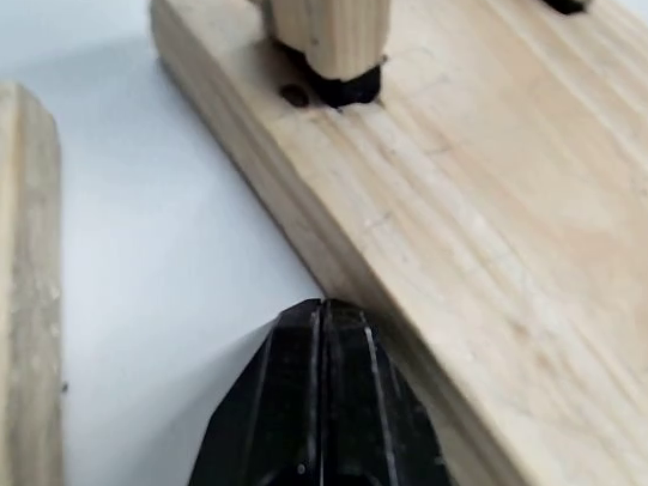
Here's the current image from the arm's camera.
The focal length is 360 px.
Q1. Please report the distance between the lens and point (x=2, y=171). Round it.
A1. Estimated at 9 centimeters.

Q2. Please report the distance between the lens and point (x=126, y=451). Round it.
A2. Estimated at 7 centimeters.

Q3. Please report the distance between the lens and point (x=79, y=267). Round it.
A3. Estimated at 9 centimeters.

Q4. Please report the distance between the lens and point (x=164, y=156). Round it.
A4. Estimated at 11 centimeters.

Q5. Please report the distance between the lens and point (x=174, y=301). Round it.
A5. Estimated at 9 centimeters.

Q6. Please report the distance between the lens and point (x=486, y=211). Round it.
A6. Estimated at 9 centimeters.

